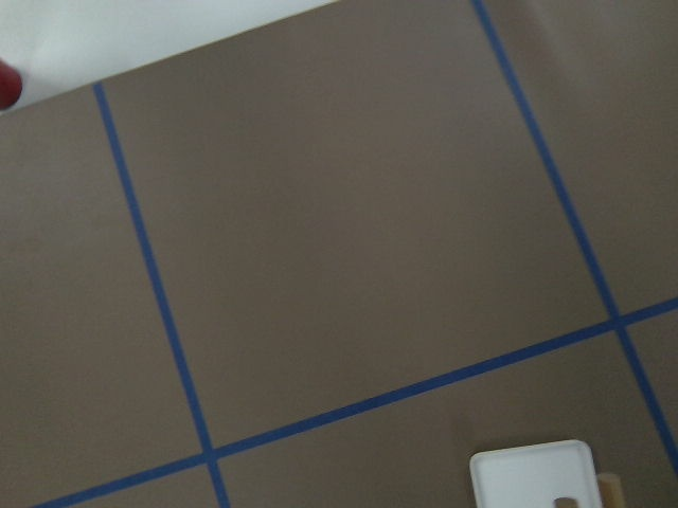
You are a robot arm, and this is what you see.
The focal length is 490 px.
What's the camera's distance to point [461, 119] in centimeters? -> Around 47.8 centimeters
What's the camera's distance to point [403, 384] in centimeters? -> Around 45.2 centimeters
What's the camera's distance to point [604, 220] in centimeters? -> Around 46.1 centimeters
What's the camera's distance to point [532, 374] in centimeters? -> Around 44.8 centimeters
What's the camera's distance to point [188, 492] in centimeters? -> Around 44.8 centimeters
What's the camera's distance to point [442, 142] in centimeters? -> Around 47.6 centimeters
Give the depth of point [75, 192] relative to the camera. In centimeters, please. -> Around 48.6 centimeters
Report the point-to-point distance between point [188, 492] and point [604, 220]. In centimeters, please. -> Around 45.9 centimeters
